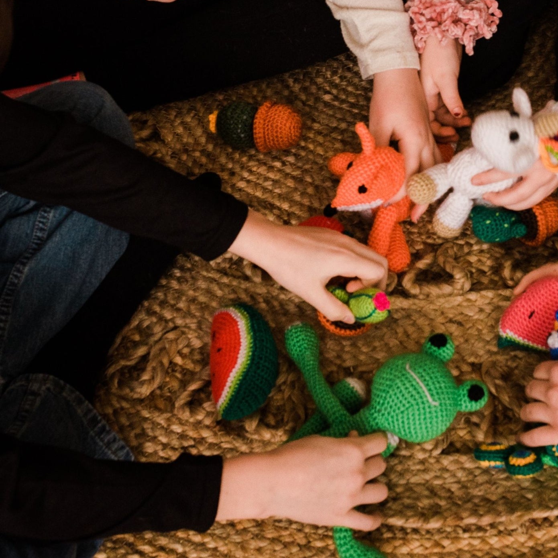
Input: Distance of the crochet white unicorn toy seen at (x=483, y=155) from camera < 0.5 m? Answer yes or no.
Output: No
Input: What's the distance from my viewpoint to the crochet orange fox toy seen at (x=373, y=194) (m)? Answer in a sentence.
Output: The crochet orange fox toy seen at (x=373, y=194) has a depth from the camera of 0.973 m.
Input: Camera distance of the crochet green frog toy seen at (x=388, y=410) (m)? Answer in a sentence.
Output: The range from the camera to the crochet green frog toy seen at (x=388, y=410) is 0.928 m.
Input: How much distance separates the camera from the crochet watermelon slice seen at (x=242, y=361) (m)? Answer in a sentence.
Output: The distance between the lens and the crochet watermelon slice seen at (x=242, y=361) is 0.962 m.
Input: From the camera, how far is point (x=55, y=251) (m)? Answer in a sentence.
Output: In this image, the depth of point (x=55, y=251) is roughly 0.978 m.
